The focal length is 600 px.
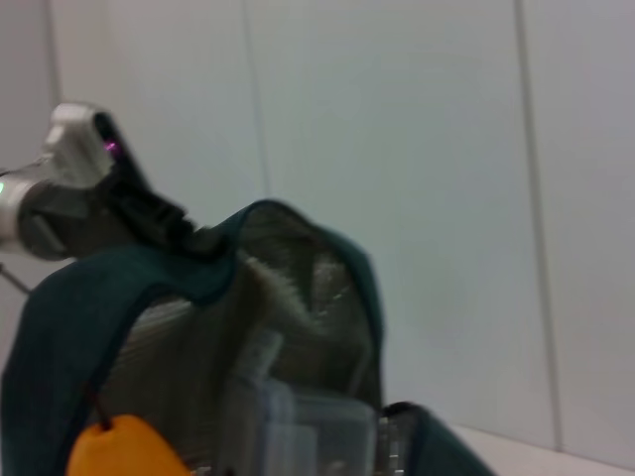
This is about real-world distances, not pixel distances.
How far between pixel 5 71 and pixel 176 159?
569 millimetres

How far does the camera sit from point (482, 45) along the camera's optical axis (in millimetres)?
484

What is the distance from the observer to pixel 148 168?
93.9 cm

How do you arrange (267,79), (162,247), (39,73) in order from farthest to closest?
(39,73)
(267,79)
(162,247)

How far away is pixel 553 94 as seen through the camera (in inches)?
17.72

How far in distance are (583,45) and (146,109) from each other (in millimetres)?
666

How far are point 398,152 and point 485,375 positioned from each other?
21.6 cm

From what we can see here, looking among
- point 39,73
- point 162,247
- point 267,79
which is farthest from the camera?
point 39,73

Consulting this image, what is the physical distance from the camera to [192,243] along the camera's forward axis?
37.8cm

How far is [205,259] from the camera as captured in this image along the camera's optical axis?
37.1 centimetres

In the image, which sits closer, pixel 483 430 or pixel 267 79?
pixel 483 430

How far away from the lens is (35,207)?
1.400 feet

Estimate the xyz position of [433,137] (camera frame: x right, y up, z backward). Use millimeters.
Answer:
(96, 91, -532)

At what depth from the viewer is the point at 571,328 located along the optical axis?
1.527 ft

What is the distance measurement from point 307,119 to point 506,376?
329mm

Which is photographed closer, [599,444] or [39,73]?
[599,444]

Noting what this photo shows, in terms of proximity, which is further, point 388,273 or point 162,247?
point 388,273

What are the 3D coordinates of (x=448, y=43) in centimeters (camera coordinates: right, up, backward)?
(10.4, 16.5, -50.6)

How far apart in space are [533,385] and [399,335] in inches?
5.54

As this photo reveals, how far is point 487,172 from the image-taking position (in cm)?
49.7

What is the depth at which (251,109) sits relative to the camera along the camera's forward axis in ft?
2.36

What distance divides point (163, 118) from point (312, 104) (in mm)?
330

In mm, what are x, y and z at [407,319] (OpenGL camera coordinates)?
(81, -78, -583)
